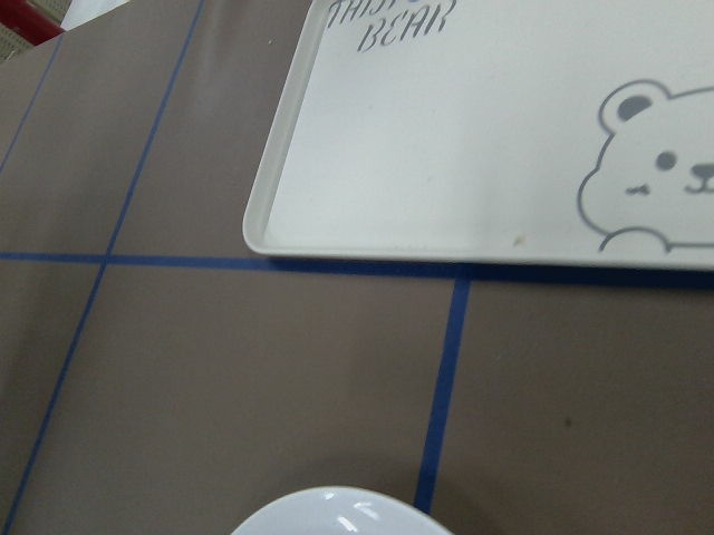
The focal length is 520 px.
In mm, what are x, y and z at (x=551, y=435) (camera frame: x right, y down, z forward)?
(100, 88, 268)

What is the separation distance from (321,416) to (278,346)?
0.226 feet

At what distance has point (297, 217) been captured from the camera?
0.429 m

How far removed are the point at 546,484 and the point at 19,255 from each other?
702mm

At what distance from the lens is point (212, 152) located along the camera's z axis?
0.531m

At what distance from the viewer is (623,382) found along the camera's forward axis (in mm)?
259

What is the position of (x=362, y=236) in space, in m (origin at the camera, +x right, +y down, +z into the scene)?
(0.003, -0.022, 0.384)

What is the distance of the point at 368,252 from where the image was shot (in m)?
0.369

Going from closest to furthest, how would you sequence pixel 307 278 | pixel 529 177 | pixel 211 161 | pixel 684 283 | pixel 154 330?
pixel 684 283, pixel 529 177, pixel 307 278, pixel 154 330, pixel 211 161

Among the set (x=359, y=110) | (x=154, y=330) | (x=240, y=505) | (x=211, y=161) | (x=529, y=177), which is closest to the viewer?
(x=529, y=177)

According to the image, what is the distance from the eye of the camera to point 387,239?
0.370 meters

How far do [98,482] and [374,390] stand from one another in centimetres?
27.6

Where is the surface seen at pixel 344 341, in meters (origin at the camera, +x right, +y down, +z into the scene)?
(-0.010, 0.053, 0.358)

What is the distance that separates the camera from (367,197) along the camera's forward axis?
1.297ft

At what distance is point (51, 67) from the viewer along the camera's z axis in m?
0.897

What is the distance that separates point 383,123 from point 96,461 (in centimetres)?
38.2

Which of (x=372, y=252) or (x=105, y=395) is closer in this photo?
(x=372, y=252)

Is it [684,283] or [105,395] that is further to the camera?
[105,395]

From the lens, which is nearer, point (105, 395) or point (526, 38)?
point (526, 38)

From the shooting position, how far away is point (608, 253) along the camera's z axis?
284 millimetres

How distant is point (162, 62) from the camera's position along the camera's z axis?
2.201 ft

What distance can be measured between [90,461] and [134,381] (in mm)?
78

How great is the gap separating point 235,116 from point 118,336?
9.79 inches
